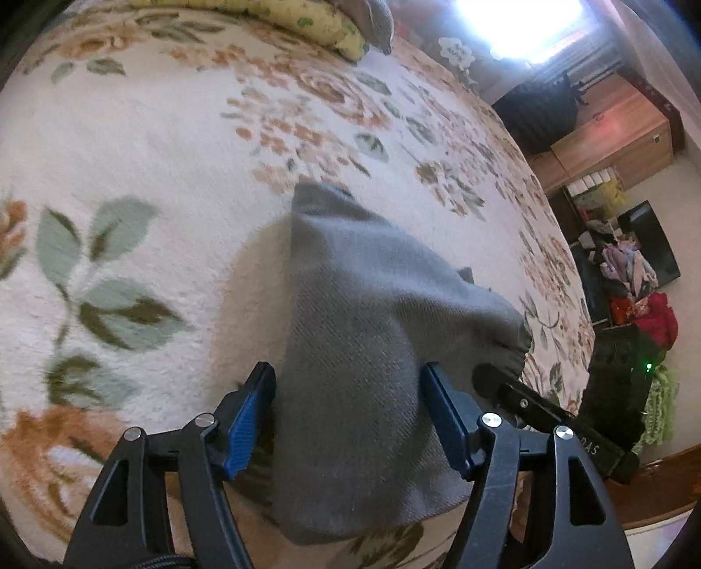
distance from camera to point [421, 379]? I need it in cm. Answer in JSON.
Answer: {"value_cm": 10.8}
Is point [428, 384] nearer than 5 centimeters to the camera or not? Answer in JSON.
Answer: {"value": false}
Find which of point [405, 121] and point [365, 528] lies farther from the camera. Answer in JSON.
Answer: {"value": "point [405, 121]"}
